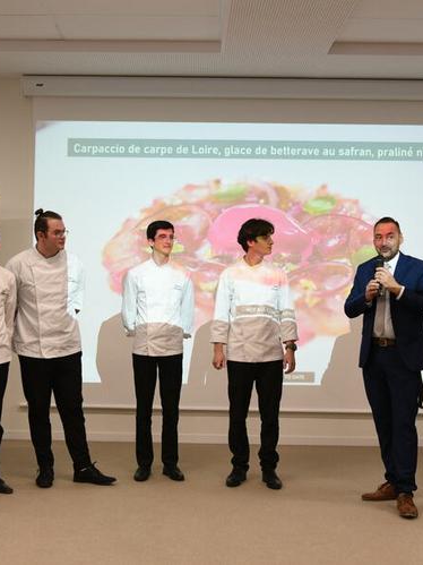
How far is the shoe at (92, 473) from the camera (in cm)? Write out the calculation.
Edge pixels: (73, 474), (116, 479)
True size parallel to the image plane ≈ 28.9 cm
Size in pixels = √((116 − 73)² + (479 − 474)²) = 43 px
Focal length ≈ 820 px
Depth = focal length × true size / size in pixels = 820 × 28.9 / 43 = 551.1 cm
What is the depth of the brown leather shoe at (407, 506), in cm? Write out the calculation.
Edge pixels: (407, 494), (407, 519)
True size parallel to the image plane ≈ 14.6 cm
Size in pixels = 519 − 494 = 25 px
Depth = focal length × true size / size in pixels = 820 × 14.6 / 25 = 478.9 cm
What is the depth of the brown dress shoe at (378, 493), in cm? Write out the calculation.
Edge pixels: (361, 496), (397, 492)
True size parallel to the image plane ≈ 22.9 cm
Size in pixels = √((397 − 361)² + (496 − 492)²) = 36 px
Depth = focal length × true size / size in pixels = 820 × 22.9 / 36 = 521.6 cm
